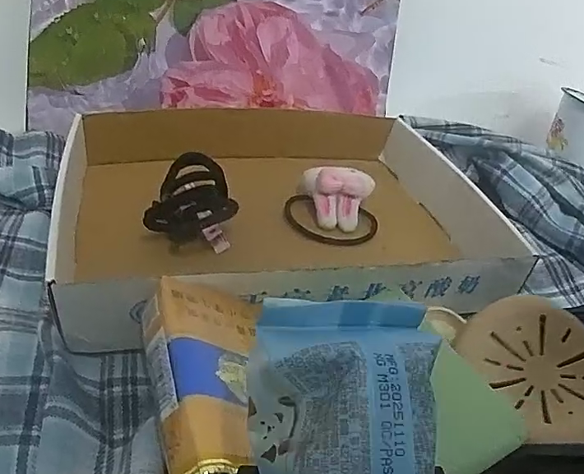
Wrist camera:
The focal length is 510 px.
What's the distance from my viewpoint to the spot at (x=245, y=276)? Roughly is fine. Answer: about 20 cm
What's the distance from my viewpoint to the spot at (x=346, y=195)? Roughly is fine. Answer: about 31 cm
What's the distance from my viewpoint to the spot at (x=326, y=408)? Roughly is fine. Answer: about 9 cm
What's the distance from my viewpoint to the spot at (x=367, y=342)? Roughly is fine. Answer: about 10 cm
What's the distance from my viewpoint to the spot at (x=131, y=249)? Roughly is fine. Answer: about 26 cm
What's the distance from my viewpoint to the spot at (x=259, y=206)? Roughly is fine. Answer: about 32 cm
